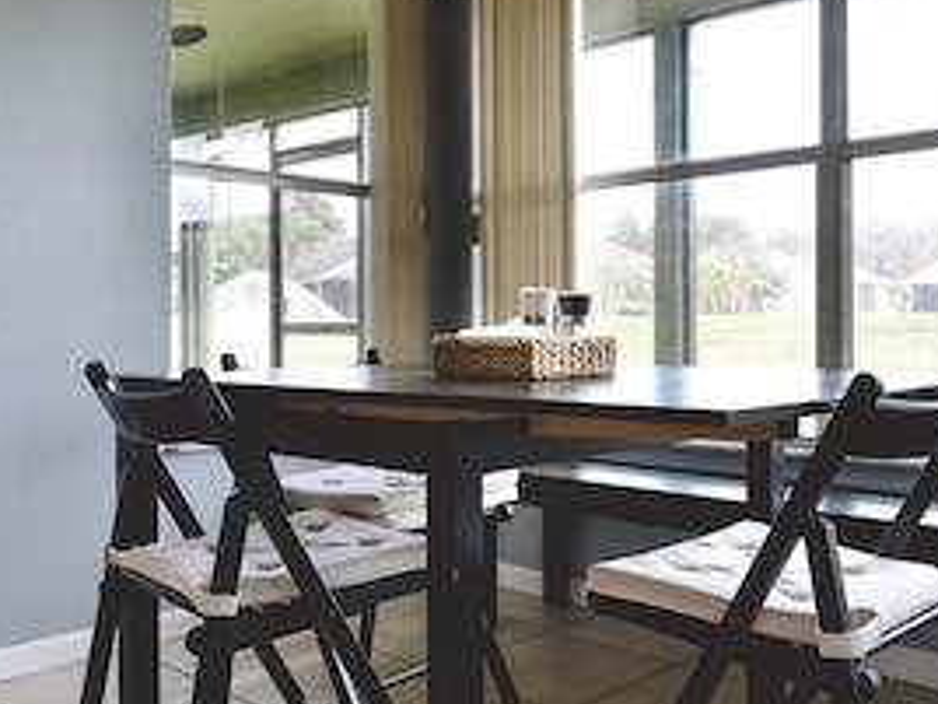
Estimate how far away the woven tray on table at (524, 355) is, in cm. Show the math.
Opposite edges: (431, 352), (617, 360)
Real size ≈ 36.4 cm
Size in the image = √((617 − 431)² + (360 − 352)²) = 186 px
Focal length ≈ 1020 px
Depth = focal length × real size / size in the image = 1020 × 36.4 / 186 = 199.6 cm
